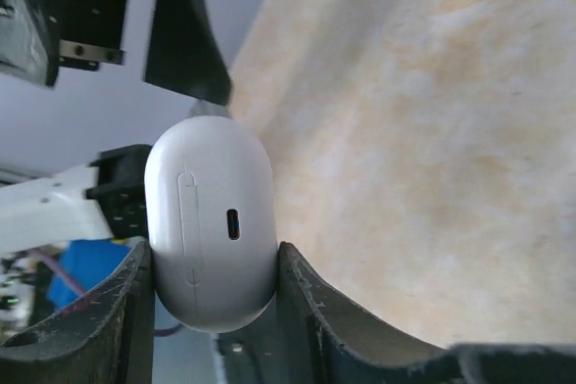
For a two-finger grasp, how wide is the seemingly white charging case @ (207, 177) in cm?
3.7
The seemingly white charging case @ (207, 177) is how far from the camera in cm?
12.9
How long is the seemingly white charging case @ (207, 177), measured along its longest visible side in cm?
6.5
